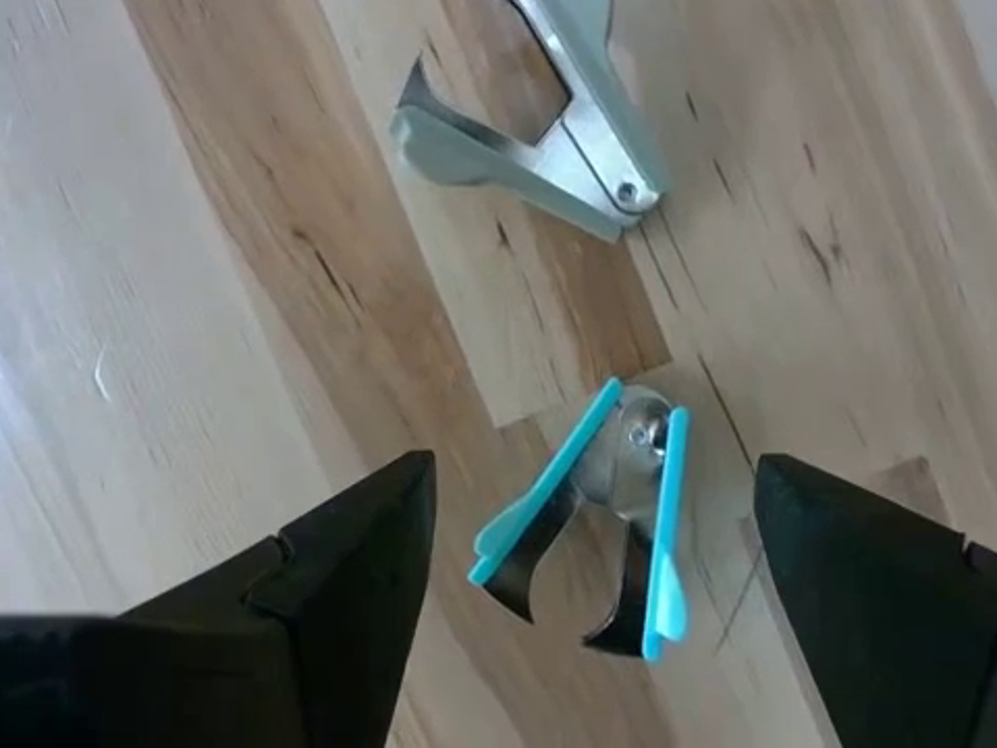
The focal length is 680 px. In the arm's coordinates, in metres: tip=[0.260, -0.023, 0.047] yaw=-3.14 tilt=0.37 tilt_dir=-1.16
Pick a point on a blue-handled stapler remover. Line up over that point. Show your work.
Blue-handled stapler remover: pixel (638, 462)
Going straight down, the gripper lands at: (614, 468)
Error right in the image ~ 0.006 m
Error up in the image ~ 0.002 m
Image right, in the arm's axes = (cos(yaw), sin(yaw)) = (cos(-3.14), sin(-3.14)) = (-1.000, -0.002)
Image up, in the arm's axes = (-sin(yaw), cos(yaw)) = (0.002, -1.000)
Move = error right * image right + error up * image up = 0.006 * (-1.000, -0.002) + 0.002 * (0.002, -1.000) = (-0.006, -0.002) m
Goal = tip + move = (0.260, -0.023) + (-0.006, -0.002) = (0.254, -0.025) m
Length of the move = sqrt((-0.006)**2 + (-0.002)**2) = 0.006 m
Lined up to begin with (within 0.02 m)? 0.006 < 0.02, so yes
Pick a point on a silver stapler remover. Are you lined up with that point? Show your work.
Silver stapler remover: pixel (586, 158)
Going straight down, the gripper lands at: (614, 468)
Error right in the image ~ -0.005 m
Error up in the image ~ 0.064 m
Image right, in the arm's axes = (cos(yaw), sin(yaw)) = (cos(-3.14), sin(-3.14)) = (-1.000, -0.002)
Image up, in the arm's axes = (-sin(yaw), cos(yaw)) = (0.002, -1.000)
Move = error right * image right + error up * image up = -0.005 * (-1.000, -0.002) + 0.064 * (0.002, -1.000) = (0.005, -0.064) m
Goal = tip + move = (0.260, -0.023) + (0.005, -0.064) = (0.265, -0.087) m
Length of the move = sqrt(0.005**2 + (-0.064)**2) = 0.064 m
Lined up (within 0.02 m)? 0.064 >= 0.02, so no
